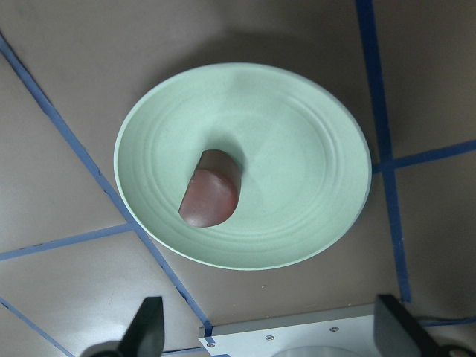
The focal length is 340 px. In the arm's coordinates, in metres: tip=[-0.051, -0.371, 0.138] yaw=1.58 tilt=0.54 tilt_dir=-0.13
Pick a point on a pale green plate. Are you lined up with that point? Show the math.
Pale green plate: pixel (298, 144)
Where the gripper would land: (269, 148)
Error right in the image ≈ 0.022 m
Error up in the image ≈ 0.004 m
Image right, in the arm's axes = (cos(yaw), sin(yaw)) = (cos(1.58), sin(1.58)) = (-0.009, 1.000)
Image up, in the arm's axes = (-sin(yaw), cos(yaw)) = (-1.000, -0.009)
Move = error right * image right + error up * image up = 0.022 * (-0.009, 1.000) + 0.004 * (-1.000, -0.009) = (-0.004, 0.022) m
Target = tip + move = (-0.051, -0.371) + (-0.004, 0.022) = (-0.055, -0.349) m
Distance to move = sqrt((-0.004)^2 + 0.022^2) = 0.022 m
Lined up (within 0.02 m)? 0.022 >= 0.02, so no
